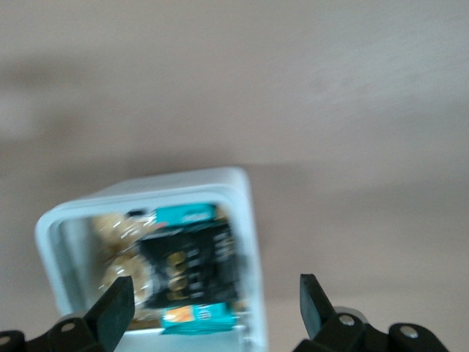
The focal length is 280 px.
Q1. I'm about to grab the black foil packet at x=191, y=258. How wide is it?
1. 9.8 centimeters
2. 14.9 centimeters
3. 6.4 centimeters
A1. 3

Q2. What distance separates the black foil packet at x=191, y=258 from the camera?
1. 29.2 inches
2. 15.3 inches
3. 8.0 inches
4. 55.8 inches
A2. 3

